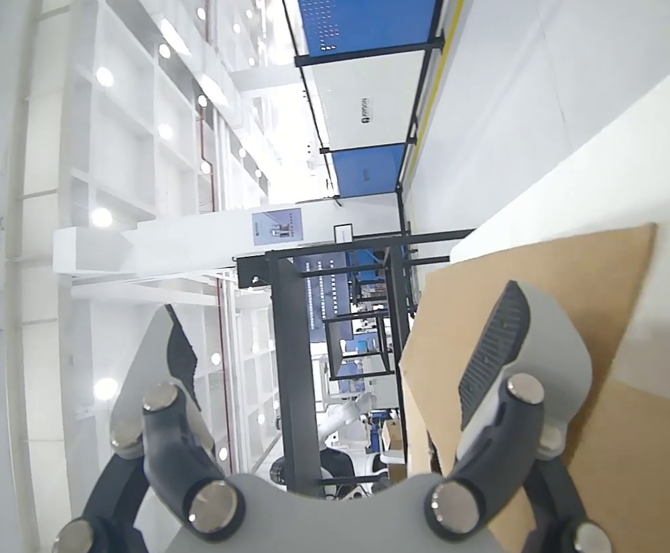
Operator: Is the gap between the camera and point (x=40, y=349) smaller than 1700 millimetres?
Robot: no
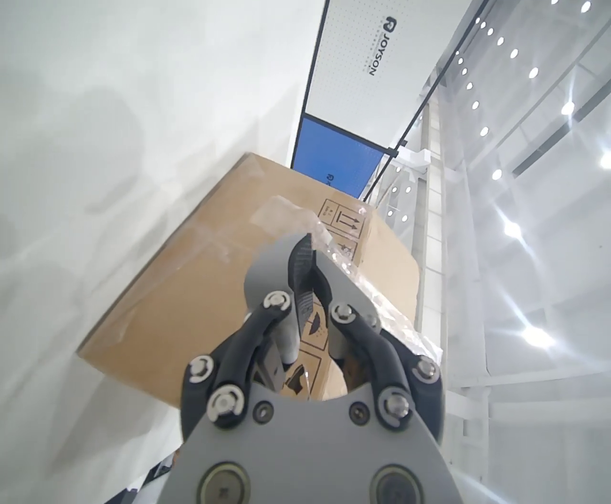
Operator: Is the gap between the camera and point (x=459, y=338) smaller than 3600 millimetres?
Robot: no
